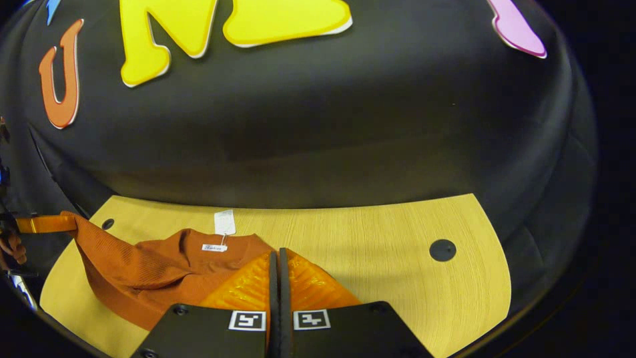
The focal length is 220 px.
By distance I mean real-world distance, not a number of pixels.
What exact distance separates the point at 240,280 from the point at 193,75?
27.5 cm

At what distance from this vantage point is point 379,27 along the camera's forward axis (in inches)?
7.22

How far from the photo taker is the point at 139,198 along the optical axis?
0.481 meters

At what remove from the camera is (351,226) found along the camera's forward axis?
1.323ft

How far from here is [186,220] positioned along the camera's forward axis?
0.433 metres

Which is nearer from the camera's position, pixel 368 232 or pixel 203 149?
pixel 203 149

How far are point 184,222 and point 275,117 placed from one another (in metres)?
0.372

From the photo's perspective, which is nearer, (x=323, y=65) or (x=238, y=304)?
(x=238, y=304)

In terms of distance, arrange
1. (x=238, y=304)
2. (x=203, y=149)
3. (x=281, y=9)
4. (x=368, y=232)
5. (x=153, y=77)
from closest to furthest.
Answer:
1. (x=238, y=304)
2. (x=281, y=9)
3. (x=153, y=77)
4. (x=203, y=149)
5. (x=368, y=232)

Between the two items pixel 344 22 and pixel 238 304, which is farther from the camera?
pixel 344 22

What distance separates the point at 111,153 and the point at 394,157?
582 mm

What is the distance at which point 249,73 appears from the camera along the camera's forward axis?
21.9cm

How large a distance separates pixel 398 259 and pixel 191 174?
1.368ft

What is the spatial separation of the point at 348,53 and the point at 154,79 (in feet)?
0.903

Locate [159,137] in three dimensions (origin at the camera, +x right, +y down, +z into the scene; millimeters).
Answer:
(-266, -76, 281)

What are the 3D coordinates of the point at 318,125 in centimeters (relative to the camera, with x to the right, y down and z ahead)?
(0.1, -8.0, 27.7)

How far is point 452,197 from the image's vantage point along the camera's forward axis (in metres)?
0.426

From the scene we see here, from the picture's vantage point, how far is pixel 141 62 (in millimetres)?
188

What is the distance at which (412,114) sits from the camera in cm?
26.6

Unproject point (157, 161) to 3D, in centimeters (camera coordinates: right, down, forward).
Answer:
(-30.4, -3.3, 32.4)

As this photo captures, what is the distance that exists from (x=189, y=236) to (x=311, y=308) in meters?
0.410

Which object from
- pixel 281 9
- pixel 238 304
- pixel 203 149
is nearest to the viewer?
pixel 238 304

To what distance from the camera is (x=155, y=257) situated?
0.321m
